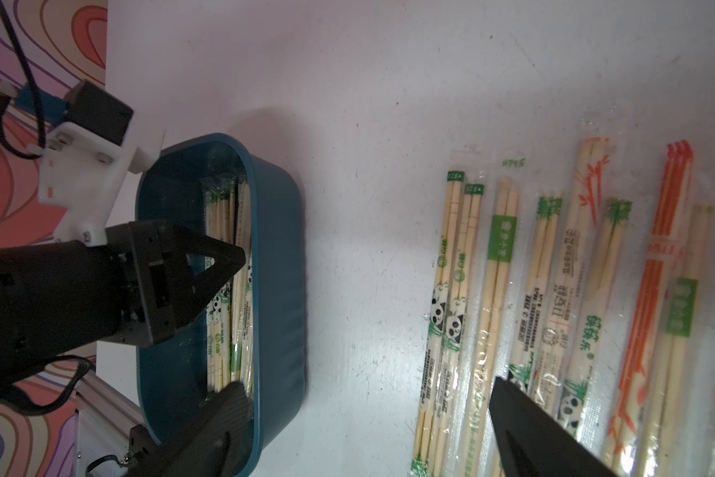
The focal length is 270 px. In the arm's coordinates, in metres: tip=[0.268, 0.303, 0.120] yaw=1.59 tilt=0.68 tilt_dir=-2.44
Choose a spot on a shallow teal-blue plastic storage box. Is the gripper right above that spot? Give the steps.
Shallow teal-blue plastic storage box: at (171, 364)
Spot straight below the gripper: (442, 328)
Offset right in the image ≈ -0.271 m
Offset up in the image ≈ -0.061 m
Image right, in the arm's axes = (cos(yaw), sin(yaw)) = (cos(1.59), sin(1.59)) = (-0.019, 1.000)
Image up, in the arm's axes = (-sin(yaw), cos(yaw)) = (-1.000, -0.019)
Move = offset right × image right + offset up × image up = -0.271 × (-0.019, 1.000) + (-0.061) × (-1.000, -0.019) = (0.066, -0.270) m
Target = tip + move = (0.268, 0.303) + (0.066, -0.270) = (0.334, 0.033) m
Length of the move = √(0.066² + (-0.270)²) = 0.278 m
Lined up (within 0.02 m)? 0.278 ≥ 0.02, so no
